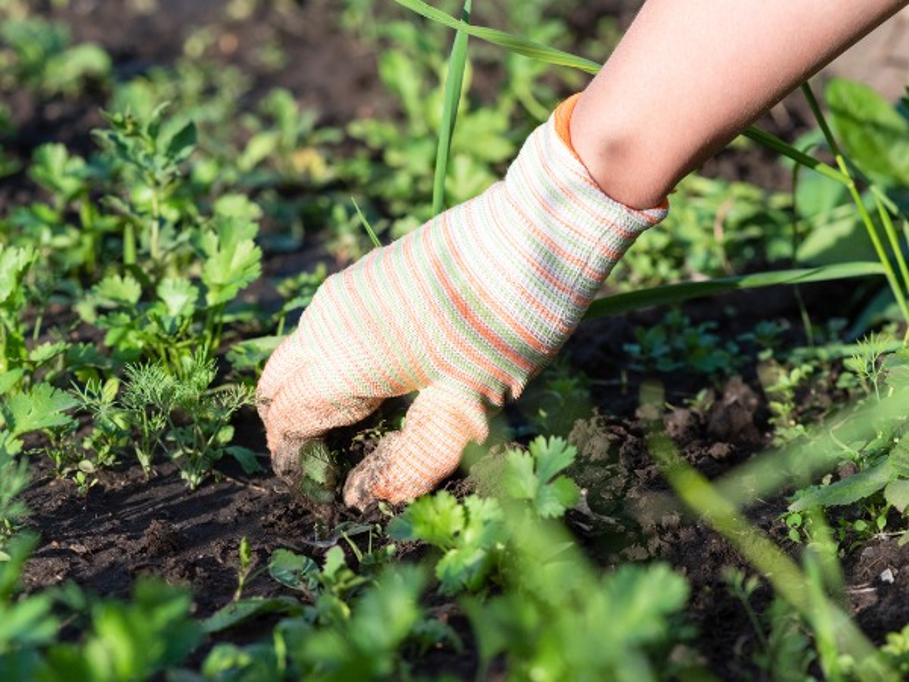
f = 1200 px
How far from point (424, 256) is the green leaf at (847, 488) (inches)?
Answer: 7.4
How far from the green plant at (147, 179) is the blade of grass at (726, 284) (inches)?
Answer: 11.4
How far from the garden glove at (449, 320) is the weed at (194, 409) (inches)?
Answer: 4.7
How far from point (353, 385) is point (305, 403) (inches)?
Answer: 0.9
How far off is the blade of grass at (726, 284) from whoever took this picture (inches)?
Answer: 21.4
If I'm looking through this camera, how far away is the garden glove at (449, 320) (inches)?
Answer: 18.8
What distance separates the green plant at (147, 179) from the camera (inches)?
Answer: 23.9
